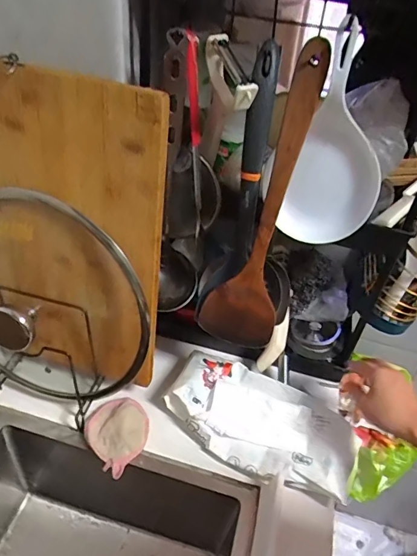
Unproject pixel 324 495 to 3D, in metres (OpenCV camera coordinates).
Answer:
(0.154, 0.290, 0.584)

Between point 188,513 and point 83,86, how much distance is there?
0.641 m

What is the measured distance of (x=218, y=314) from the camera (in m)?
0.608

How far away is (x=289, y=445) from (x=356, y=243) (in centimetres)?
29.0

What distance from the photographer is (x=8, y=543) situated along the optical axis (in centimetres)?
67.9

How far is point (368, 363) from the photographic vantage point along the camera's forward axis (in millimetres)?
583

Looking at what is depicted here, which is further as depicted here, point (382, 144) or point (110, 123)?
point (382, 144)

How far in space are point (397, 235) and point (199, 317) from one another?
28.1 cm

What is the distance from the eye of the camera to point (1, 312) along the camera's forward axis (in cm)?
50.4

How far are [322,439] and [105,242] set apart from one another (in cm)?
39.6

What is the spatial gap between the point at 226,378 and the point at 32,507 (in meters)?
0.391

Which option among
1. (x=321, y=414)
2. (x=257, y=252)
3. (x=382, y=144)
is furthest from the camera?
(x=321, y=414)

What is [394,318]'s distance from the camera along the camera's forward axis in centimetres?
64.0

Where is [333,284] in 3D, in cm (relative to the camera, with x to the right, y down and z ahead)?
(22.0, 1.2, 77.1)

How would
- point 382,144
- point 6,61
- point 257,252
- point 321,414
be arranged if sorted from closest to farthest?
point 6,61 < point 382,144 < point 257,252 < point 321,414

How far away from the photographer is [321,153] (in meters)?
0.489

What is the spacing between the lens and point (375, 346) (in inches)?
35.41

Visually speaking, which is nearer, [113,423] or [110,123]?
[110,123]

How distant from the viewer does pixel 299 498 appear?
0.594m

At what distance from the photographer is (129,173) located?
1.513 ft

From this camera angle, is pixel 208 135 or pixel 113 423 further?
pixel 113 423

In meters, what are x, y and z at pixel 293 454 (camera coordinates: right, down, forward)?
(0.116, 0.241, 0.600)

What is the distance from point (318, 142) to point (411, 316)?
0.310m
